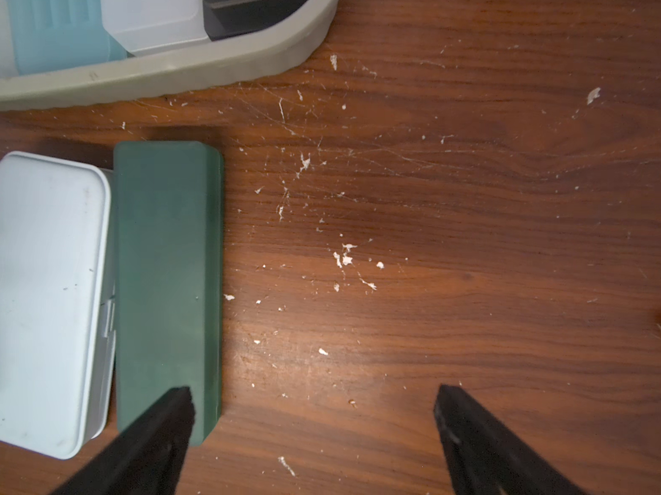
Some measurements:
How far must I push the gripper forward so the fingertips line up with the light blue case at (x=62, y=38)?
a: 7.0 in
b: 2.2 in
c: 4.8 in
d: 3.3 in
a
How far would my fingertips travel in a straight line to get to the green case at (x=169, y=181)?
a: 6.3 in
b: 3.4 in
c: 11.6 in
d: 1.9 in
a
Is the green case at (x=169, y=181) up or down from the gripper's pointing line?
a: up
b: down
a
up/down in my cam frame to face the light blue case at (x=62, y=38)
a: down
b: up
b
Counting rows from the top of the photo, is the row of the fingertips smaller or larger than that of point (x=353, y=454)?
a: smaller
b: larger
a
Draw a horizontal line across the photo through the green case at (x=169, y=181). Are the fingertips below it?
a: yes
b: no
a
